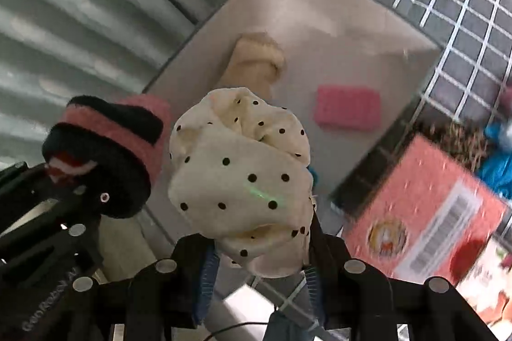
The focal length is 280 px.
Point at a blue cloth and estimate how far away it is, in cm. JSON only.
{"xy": [502, 171], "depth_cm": 19.3}
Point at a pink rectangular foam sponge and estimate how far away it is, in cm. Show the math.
Location: (352, 107)
Opposite edges: (315, 104), (380, 110)
Apparent span = √((380 - 315)² + (110 - 104)²) = 65 px
Actual span ≈ 6.9 cm
Distance = focal length · actual span / apparent span = 280 · 6.9 / 65 = 29.7 cm
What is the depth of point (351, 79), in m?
0.301
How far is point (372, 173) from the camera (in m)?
0.282
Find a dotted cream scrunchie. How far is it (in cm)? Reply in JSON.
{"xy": [240, 183], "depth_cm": 8.4}
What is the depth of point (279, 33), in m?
0.343
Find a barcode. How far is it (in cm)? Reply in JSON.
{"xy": [458, 208], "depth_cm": 12.4}
